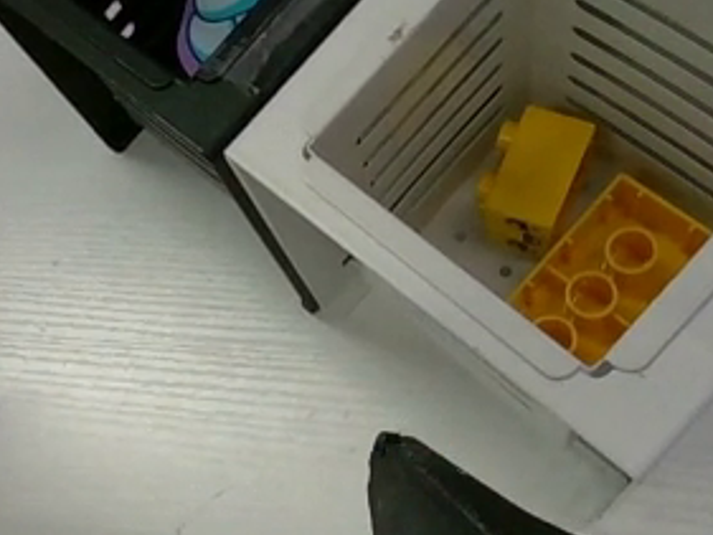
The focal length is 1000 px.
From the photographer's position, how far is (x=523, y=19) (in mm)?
267

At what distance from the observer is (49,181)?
0.372 m

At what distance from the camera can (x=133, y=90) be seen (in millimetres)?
228

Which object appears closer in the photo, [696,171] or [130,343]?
[696,171]

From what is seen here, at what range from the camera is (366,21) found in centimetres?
22.4

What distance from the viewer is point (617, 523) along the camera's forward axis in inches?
12.06

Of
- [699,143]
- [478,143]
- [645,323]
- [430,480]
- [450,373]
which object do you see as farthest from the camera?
[450,373]

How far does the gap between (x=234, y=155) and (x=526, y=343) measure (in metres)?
0.073

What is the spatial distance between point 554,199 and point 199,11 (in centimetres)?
11.2

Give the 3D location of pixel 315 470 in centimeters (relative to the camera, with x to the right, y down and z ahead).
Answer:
(-1.3, 6.5, 32.2)

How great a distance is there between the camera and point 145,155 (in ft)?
1.210

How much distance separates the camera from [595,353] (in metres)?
0.282

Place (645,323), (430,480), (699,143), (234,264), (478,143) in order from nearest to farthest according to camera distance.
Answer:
(430,480) < (645,323) < (699,143) < (478,143) < (234,264)

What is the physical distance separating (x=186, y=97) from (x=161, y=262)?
0.138m

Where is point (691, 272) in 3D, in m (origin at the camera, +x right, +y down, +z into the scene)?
(0.060, 0.001, 0.196)

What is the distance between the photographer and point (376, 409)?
12.86 inches

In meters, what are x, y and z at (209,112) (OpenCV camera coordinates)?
(-0.033, -0.034, 0.223)

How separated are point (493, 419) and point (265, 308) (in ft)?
0.273

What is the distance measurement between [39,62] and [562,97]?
0.157 m

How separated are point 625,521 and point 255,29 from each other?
0.181 m

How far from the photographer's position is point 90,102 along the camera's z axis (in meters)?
0.342

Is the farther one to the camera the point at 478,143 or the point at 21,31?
the point at 478,143
